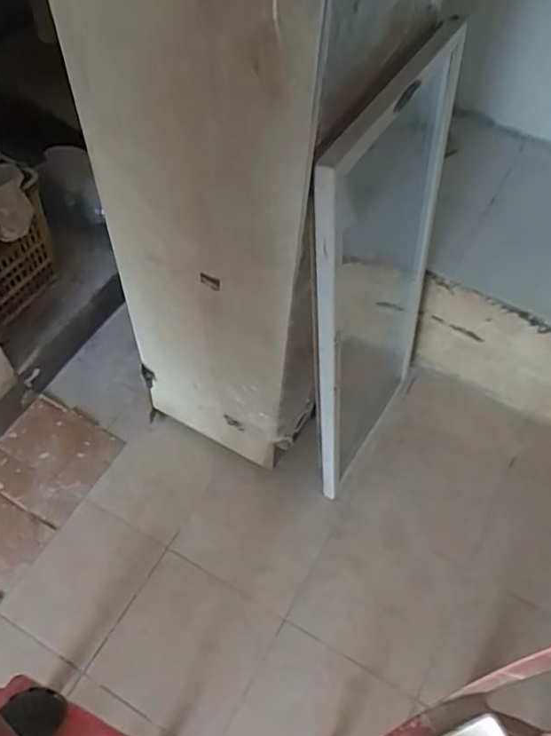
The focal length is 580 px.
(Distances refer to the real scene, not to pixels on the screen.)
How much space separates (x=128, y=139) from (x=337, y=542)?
1.149 meters

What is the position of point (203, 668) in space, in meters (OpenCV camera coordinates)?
(-0.189, 0.793, 1.449)

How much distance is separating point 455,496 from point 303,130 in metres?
1.268

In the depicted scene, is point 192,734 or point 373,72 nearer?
point 373,72

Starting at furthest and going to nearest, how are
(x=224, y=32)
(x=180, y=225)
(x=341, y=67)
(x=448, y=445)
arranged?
(x=448, y=445), (x=180, y=225), (x=341, y=67), (x=224, y=32)

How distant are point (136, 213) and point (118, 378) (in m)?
0.909

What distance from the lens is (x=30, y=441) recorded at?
1.741m

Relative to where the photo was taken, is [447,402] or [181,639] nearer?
[181,639]

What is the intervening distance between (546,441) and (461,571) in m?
0.518

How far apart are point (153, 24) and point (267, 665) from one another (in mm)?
1411

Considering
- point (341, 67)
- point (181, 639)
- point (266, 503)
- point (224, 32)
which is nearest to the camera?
point (224, 32)

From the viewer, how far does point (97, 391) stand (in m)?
1.994

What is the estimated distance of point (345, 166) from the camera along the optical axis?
0.919 m

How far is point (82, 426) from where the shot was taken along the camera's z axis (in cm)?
179.2

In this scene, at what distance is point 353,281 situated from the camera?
190.4cm

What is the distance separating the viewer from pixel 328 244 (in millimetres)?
1059

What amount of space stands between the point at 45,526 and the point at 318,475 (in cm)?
80.8

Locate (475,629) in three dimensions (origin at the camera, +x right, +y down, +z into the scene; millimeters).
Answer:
(522, 689, 1489)

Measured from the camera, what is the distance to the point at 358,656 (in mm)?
1461

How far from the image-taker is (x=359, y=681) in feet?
4.662

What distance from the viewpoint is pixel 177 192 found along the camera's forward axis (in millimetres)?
1131

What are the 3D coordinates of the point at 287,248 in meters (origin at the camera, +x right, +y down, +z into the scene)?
(0.019, -0.217, 1.102)

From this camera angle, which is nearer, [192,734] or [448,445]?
[192,734]
